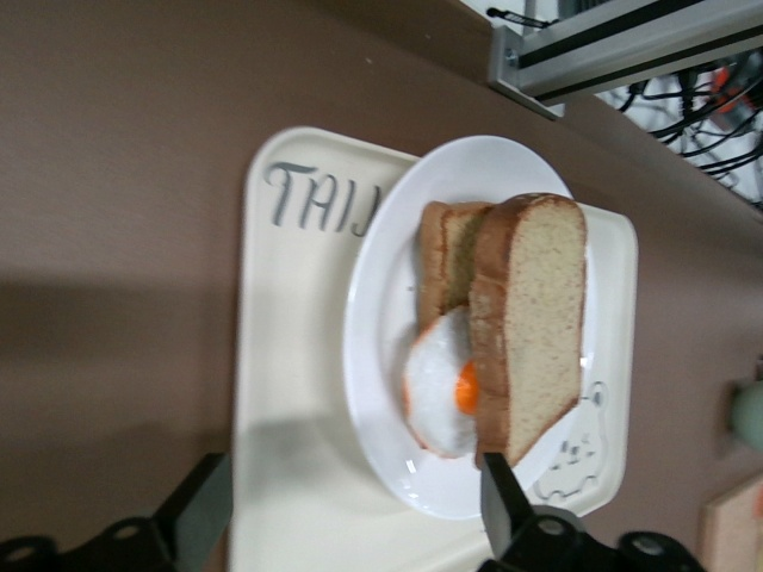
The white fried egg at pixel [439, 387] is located 95 mm from the end effector's fingertips.
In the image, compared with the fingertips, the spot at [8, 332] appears higher.
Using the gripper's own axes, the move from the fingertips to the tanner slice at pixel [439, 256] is 39 mm right, 73 mm up and 86 mm forward.
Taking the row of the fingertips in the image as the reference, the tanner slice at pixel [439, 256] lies above it.
